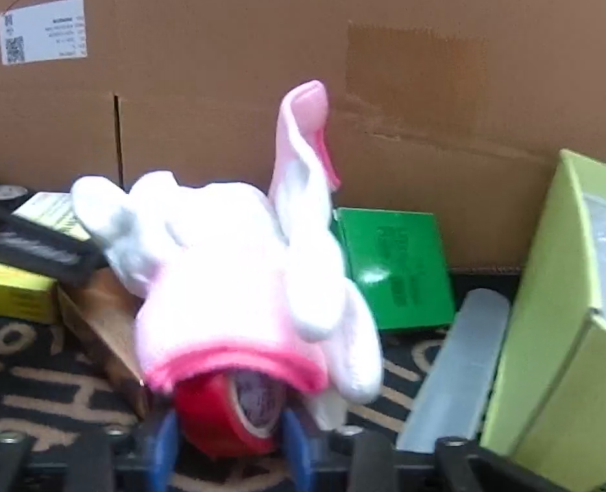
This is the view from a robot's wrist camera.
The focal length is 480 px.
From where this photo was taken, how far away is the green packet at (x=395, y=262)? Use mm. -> 235 mm.
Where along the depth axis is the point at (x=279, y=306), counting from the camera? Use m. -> 0.132 m.
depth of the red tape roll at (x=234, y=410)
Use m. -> 0.125 m.
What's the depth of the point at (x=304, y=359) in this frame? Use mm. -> 127 mm.
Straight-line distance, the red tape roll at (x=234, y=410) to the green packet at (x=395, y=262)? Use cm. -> 13.2 cm.
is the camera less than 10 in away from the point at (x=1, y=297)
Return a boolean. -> True
